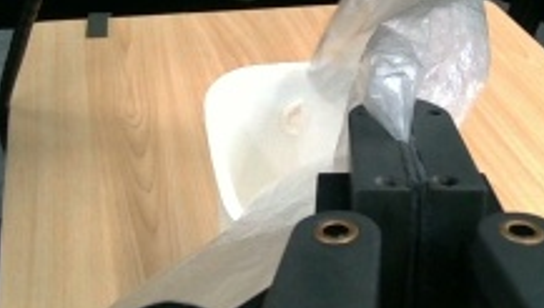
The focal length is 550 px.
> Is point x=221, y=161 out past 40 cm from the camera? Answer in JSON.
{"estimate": false}
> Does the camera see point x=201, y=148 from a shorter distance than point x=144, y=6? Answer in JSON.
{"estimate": true}
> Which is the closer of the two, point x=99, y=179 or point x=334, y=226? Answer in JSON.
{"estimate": "point x=334, y=226"}
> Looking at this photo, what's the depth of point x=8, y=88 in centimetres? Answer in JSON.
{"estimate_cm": 50.7}
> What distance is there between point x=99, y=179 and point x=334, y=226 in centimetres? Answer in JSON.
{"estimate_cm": 40.3}
